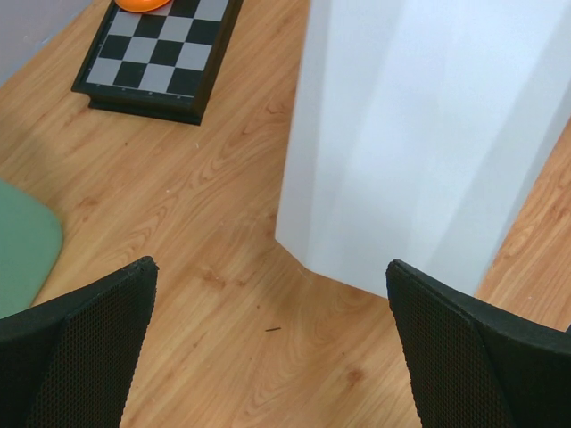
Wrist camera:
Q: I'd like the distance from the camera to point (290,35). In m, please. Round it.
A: 0.49 m.
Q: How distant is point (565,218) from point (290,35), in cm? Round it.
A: 37 cm.
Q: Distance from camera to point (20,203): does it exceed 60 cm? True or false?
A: False.
